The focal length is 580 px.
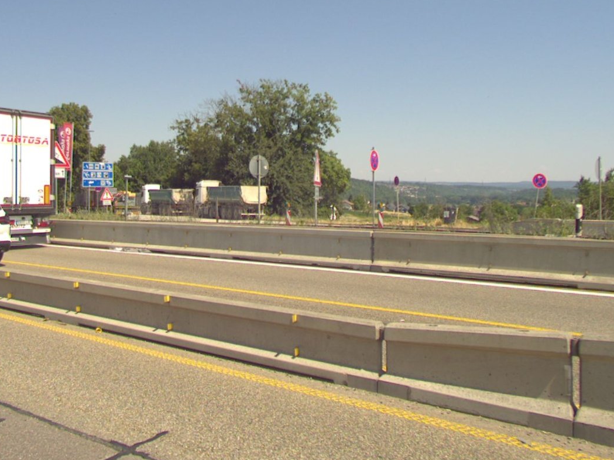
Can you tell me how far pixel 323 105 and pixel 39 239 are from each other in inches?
2181

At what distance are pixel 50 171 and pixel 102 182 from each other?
32022 mm

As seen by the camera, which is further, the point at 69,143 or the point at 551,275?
the point at 69,143

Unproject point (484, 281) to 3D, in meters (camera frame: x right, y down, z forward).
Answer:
(3.11, 0.87, 11.07)

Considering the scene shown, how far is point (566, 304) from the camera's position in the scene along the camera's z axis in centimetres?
943

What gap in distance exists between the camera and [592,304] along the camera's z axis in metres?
9.29

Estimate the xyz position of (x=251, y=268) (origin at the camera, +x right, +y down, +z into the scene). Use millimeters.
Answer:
(-1266, 850, 13339)

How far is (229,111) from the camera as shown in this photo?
5985 centimetres

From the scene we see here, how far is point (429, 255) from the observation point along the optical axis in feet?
38.4

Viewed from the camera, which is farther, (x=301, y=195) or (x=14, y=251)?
(x=301, y=195)

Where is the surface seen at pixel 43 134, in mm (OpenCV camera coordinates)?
(-7583, -2656, 15872)

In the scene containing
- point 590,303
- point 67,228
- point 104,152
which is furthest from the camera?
point 104,152

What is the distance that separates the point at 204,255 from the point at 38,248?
440cm

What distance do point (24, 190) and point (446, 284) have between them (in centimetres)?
1138

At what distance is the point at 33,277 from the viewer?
36.2ft

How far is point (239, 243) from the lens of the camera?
1410 centimetres

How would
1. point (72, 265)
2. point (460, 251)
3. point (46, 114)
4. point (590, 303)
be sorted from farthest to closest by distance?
point (46, 114) → point (72, 265) → point (460, 251) → point (590, 303)

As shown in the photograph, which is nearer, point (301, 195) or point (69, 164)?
point (69, 164)

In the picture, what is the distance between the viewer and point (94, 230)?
17014 millimetres

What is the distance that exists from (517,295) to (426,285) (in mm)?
1494

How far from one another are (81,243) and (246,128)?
42.7 metres

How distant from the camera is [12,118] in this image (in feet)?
49.2

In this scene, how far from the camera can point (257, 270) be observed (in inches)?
514
